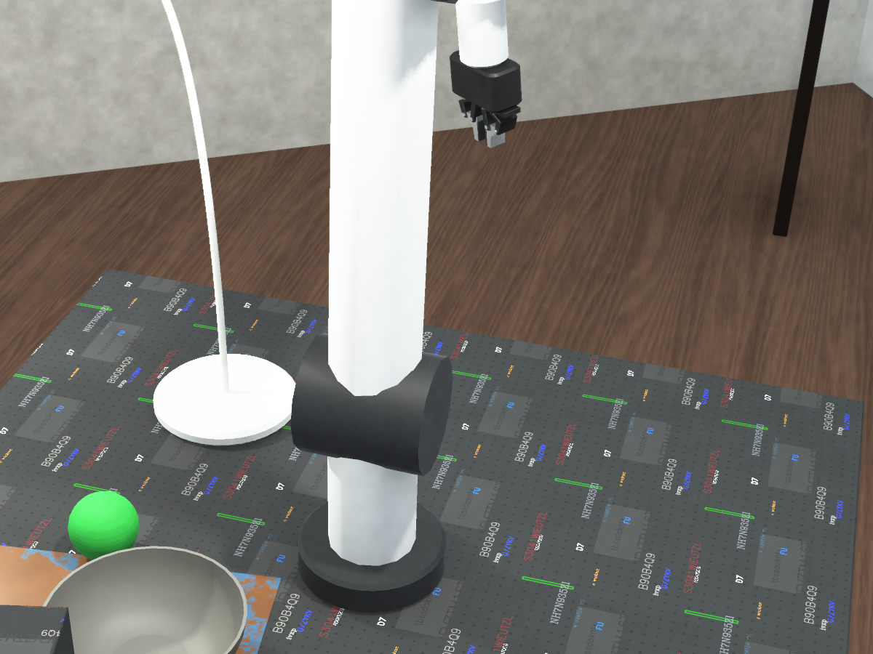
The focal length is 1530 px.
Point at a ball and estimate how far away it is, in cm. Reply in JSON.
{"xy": [102, 525], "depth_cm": 143.8}
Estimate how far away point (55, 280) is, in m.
3.48
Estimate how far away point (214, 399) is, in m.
1.67
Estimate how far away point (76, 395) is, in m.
1.70
